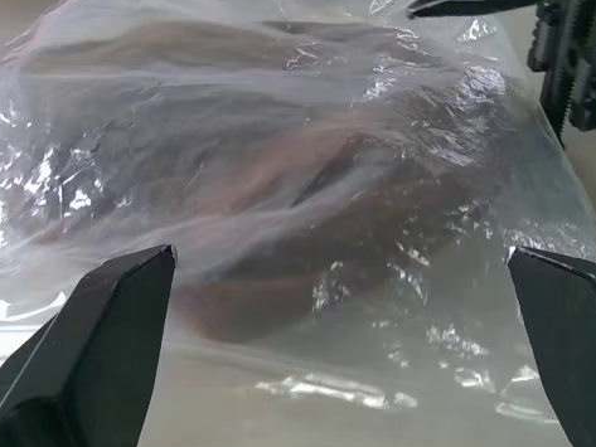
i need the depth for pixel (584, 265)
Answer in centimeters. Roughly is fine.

8 centimeters

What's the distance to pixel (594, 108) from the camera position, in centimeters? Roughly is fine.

19 centimeters

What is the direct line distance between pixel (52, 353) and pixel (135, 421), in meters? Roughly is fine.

0.02 meters

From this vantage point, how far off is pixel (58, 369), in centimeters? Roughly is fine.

6 centimeters

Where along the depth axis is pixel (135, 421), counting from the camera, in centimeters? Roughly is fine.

8 centimeters

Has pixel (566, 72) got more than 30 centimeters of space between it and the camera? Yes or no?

No

